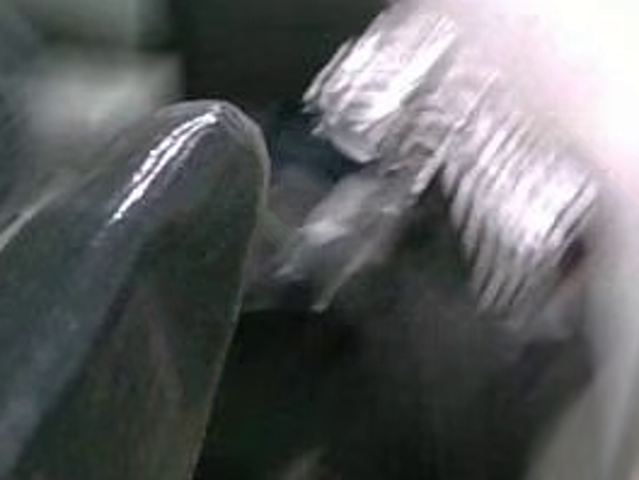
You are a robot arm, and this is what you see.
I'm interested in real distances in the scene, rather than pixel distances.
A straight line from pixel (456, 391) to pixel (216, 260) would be 923 mm long.
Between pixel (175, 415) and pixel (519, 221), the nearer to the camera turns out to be pixel (175, 415).
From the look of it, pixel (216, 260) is 87 mm from the camera.
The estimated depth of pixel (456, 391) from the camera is 986 mm.
